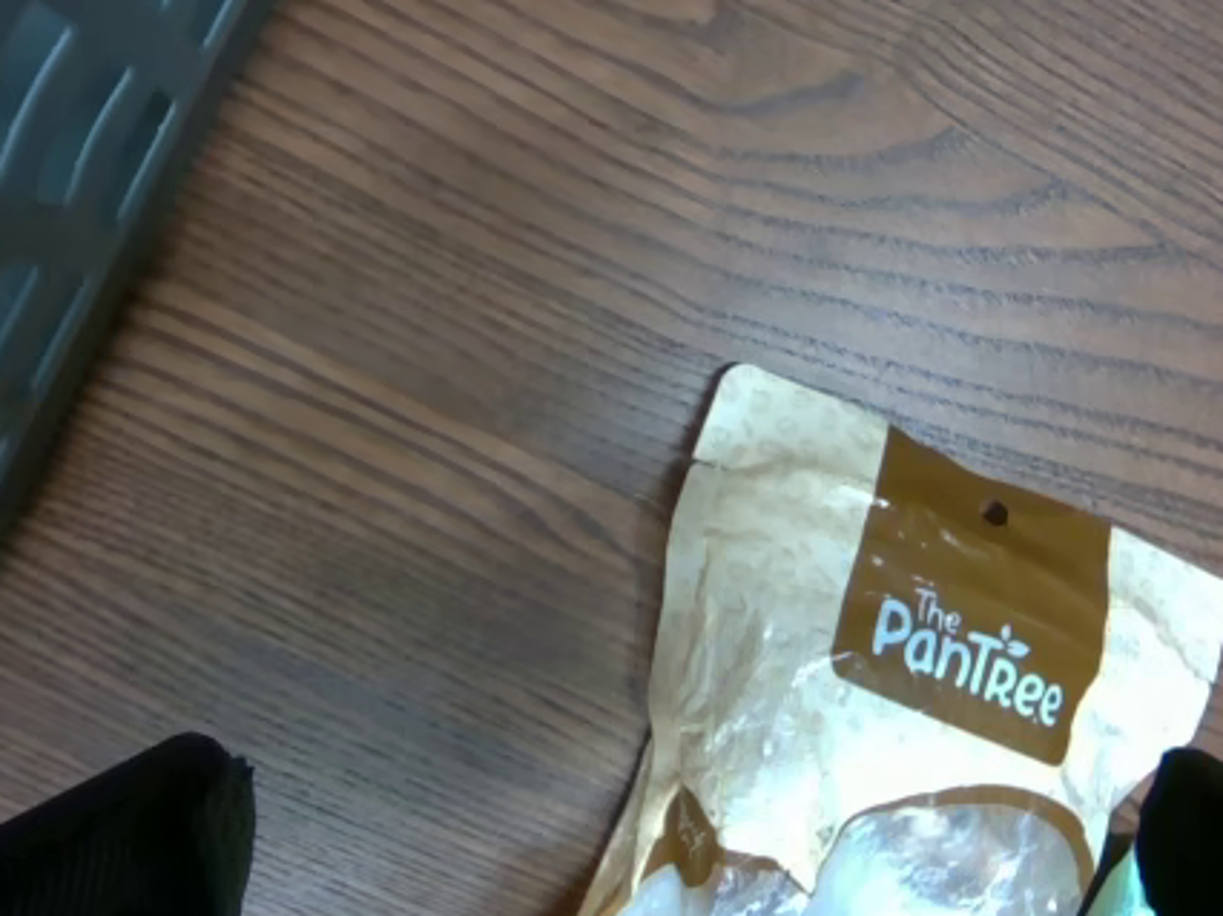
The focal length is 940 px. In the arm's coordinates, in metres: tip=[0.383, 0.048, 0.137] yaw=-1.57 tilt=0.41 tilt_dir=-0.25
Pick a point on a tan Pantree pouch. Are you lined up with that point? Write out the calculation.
Tan Pantree pouch: pixel (940, 650)
Spot straight below the gripper: (617, 561)
Offset right in the picture: about 0.072 m
Offset up in the picture: about -0.016 m
Picture right, in the arm's axes = (cos(yaw), sin(yaw)) = (cos(-1.57), sin(-1.57)) = (0.001, -1.000)
Picture up, in the arm's axes = (-sin(yaw), cos(yaw)) = (1.000, 0.001)
Move = offset right * picture right + offset up * picture up = 0.072 * (0.001, -1.000) + (-0.016) * (1.000, 0.001) = (-0.016, -0.072) m
Goal = tip + move = (0.383, 0.048) + (-0.016, -0.072) = (0.367, -0.024) m
Length of the move = sqrt((-0.016)^2 + (-0.072)^2) = 0.074 m
Lined up (within 0.02 m)? 0.074 >= 0.02, so no
